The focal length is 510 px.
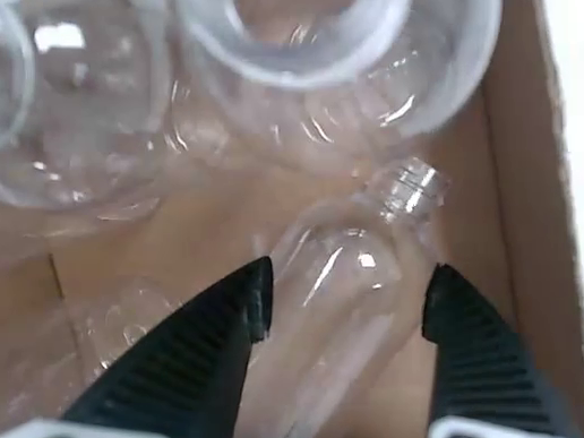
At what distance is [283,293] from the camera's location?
0.17m

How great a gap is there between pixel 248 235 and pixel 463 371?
0.10 meters

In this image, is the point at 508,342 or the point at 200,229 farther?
the point at 200,229

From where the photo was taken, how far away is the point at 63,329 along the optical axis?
19.3 cm

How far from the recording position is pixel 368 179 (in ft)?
0.55

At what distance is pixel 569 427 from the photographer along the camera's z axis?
0.08 m

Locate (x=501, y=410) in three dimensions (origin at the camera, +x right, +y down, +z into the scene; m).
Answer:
(0.036, 0.032, 0.085)

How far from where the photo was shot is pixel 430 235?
165 mm

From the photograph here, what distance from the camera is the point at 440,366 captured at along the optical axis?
0.10m

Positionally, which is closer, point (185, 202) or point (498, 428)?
point (498, 428)

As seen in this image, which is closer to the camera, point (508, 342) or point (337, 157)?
point (508, 342)

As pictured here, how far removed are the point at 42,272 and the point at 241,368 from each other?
0.11 meters

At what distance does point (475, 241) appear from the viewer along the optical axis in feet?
0.53

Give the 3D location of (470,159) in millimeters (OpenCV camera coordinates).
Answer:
(56, -19, 160)

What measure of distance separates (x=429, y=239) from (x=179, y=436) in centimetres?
10.7

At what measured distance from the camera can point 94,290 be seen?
190mm

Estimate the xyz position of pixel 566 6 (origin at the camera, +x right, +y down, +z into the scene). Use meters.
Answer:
(0.078, -0.060, 0.144)

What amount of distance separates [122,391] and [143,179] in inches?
3.96

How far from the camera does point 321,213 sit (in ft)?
0.56

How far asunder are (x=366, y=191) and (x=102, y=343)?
0.11m
